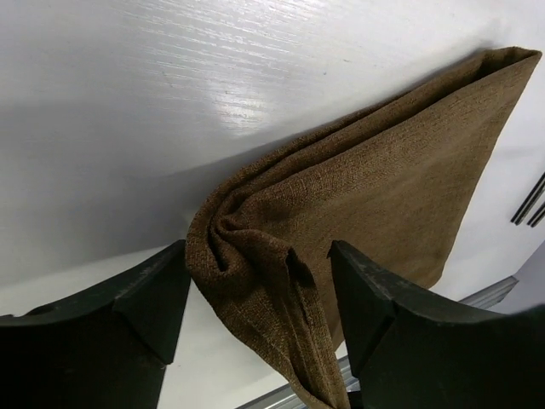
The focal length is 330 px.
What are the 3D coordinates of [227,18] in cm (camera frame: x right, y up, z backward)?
(-1.6, 6.3, -11.0)

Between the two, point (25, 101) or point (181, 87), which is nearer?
point (25, 101)

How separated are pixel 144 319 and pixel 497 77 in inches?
8.18

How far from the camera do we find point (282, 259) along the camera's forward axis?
0.420 feet

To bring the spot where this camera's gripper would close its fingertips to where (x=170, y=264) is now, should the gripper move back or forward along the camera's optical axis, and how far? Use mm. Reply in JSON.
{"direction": "back", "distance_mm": 32}

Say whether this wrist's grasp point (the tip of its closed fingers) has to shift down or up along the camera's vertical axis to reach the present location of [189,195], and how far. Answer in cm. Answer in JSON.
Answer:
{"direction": "up", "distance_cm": 2.2}

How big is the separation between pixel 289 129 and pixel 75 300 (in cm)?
10.7

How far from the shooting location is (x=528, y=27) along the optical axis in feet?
0.655

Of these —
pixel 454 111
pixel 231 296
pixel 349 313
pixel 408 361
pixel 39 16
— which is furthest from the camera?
pixel 454 111

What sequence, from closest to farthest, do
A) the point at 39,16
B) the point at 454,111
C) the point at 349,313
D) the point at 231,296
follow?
the point at 39,16
the point at 349,313
the point at 231,296
the point at 454,111

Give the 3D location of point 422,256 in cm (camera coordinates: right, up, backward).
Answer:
(13.0, -4.2, -29.1)

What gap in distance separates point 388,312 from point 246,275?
0.240 ft

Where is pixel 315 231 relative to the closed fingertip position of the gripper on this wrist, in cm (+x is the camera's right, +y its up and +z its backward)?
(2.8, 0.4, -3.7)

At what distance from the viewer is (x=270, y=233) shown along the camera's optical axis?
16.4cm

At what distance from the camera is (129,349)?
8.5 cm

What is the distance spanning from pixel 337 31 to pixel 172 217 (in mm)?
104

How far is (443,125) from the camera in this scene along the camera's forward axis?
178 mm

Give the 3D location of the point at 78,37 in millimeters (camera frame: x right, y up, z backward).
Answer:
(-55, 48, -93)

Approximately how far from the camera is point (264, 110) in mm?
138

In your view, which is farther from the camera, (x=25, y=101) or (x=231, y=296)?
(x=231, y=296)

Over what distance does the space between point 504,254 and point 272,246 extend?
0.541 meters

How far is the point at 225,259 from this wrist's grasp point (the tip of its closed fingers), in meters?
0.020

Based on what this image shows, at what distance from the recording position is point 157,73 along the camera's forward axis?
0.109 m

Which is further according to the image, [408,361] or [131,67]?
[131,67]

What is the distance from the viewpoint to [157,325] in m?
0.104

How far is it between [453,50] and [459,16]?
1.7cm

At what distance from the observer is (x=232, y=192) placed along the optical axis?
0.146 metres
